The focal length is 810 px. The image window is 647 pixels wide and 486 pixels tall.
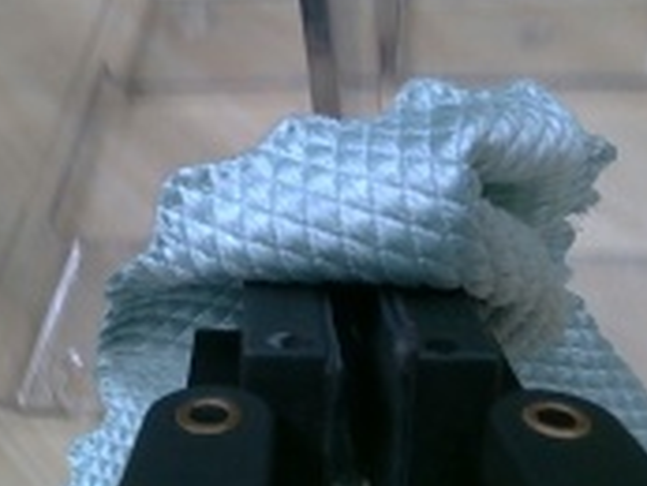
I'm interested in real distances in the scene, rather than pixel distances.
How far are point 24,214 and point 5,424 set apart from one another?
5.9 centimetres

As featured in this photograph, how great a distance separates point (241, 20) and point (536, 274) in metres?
0.171

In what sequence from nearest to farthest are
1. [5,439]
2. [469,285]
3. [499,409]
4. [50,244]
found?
[499,409] < [469,285] < [5,439] < [50,244]

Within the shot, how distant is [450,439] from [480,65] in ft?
0.550

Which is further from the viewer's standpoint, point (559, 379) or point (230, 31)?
point (230, 31)

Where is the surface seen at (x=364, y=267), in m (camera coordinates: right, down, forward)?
(0.004, 0.003, 0.089)

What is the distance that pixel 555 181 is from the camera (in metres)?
0.105

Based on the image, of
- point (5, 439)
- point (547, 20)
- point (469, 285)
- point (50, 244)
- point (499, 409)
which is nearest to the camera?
point (499, 409)

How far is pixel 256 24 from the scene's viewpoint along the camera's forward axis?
0.805 feet

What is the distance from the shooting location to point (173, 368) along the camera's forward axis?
0.105 meters

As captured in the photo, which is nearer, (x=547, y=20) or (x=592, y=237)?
(x=592, y=237)

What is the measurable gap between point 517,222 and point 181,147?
0.438 feet

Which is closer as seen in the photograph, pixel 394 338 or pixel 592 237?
pixel 394 338

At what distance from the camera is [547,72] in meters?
0.223

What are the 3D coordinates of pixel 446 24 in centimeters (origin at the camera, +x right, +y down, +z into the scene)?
(3.5, -6.4, 23.8)

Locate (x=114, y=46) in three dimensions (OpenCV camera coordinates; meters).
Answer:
(-0.065, -0.061, 0.245)

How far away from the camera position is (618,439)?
0.068m

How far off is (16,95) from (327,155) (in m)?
0.174

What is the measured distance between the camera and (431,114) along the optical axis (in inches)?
3.88

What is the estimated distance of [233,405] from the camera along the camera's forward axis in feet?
0.234

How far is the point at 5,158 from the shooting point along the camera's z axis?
0.222m

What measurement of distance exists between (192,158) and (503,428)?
0.159 metres

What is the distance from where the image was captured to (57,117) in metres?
0.229
